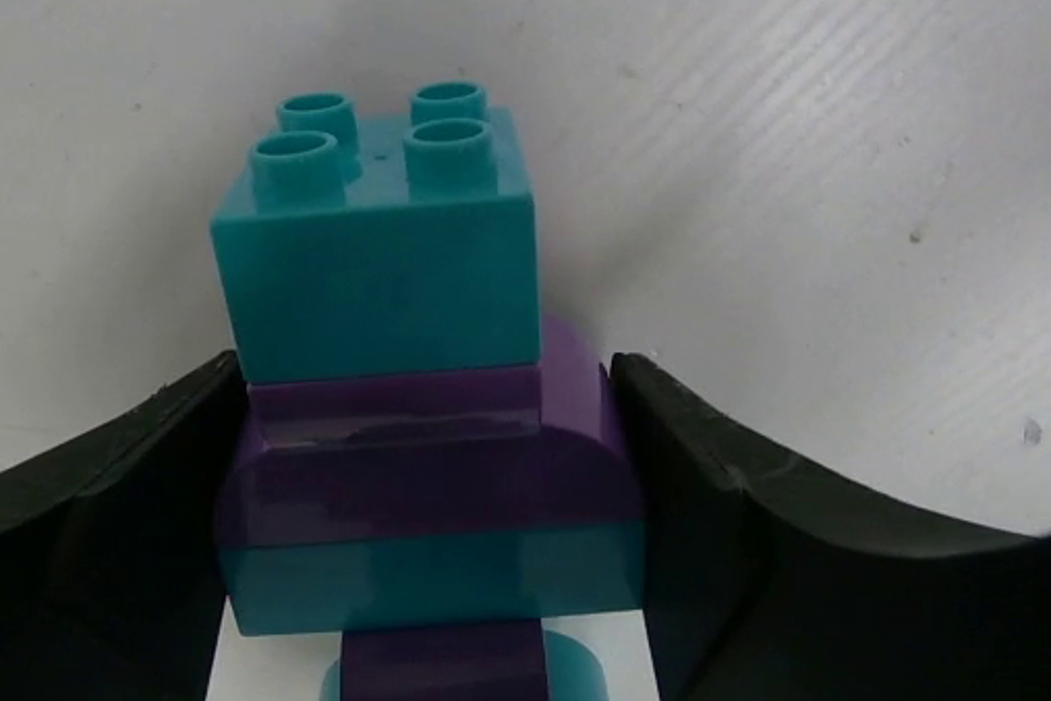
If you spun the picture half a turn, which of the purple brick at pixel <446, 695> or the teal lego at pixel <372, 237> would sit lower in the frame? the teal lego
Moving leftward in the image from the teal lego at pixel <372, 237>, is the gripper heading toward or away from the teal brick at pixel <585, 569>? away from
If you edit the photo so the teal brick at pixel <585, 569> and the teal lego at pixel <372, 237> trade places, would the teal lego at pixel <372, 237> then be on the right or left of the teal brick at pixel <585, 569>? right
If the photo were read like a map with north at the top, which of the teal lego at pixel <372, 237> or the purple brick at pixel <446, 695> would be further south? the purple brick
